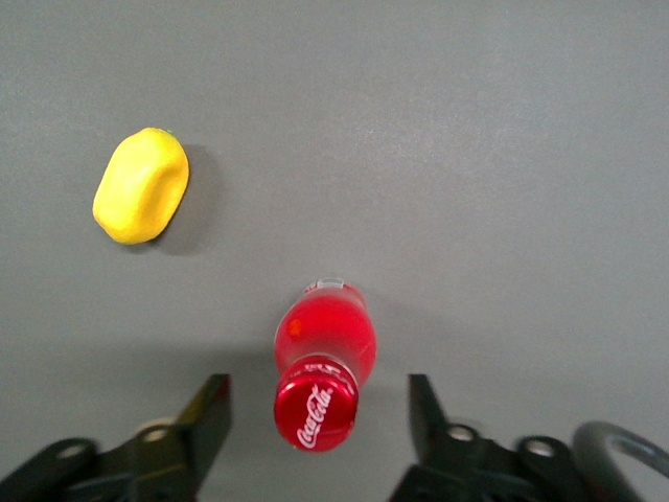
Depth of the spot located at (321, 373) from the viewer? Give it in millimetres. From the lens, the spot located at (321, 373) is about 112 millimetres away.
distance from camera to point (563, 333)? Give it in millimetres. As far as I can tell, point (563, 333) is 311 millimetres from the camera.
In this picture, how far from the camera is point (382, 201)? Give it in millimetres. The estimated depth of point (382, 201) from the camera is 304 millimetres.
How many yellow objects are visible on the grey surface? There is one yellow object on the surface.
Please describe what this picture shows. The picture shows a rounded yellow object and a red Coca-Cola bottle on a plain grey surface, with black gripper fingers visible along the lower edge.
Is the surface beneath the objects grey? Yes, it is grey.
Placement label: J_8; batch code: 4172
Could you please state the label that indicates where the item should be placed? The placement label is J_8.
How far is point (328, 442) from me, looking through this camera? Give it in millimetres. Seen from the camera, point (328, 442) lies at a depth of 116 millimetres.
